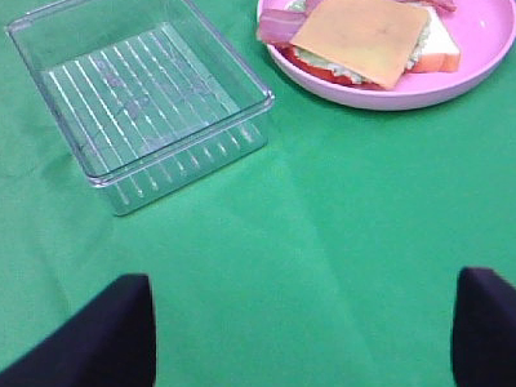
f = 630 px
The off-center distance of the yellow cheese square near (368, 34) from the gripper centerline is 6 cm to the right.
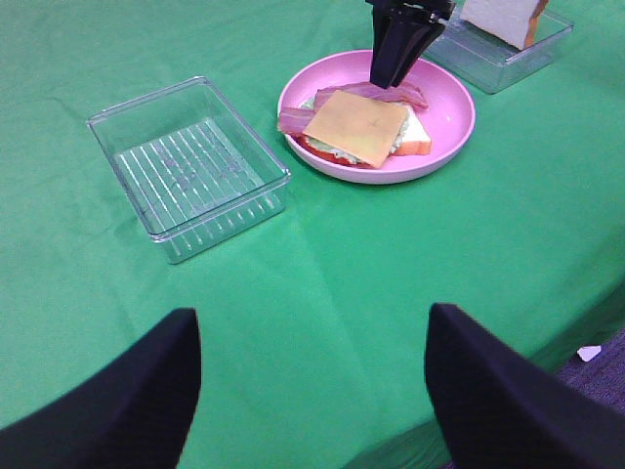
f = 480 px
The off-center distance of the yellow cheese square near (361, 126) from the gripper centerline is 6 cm to the right.
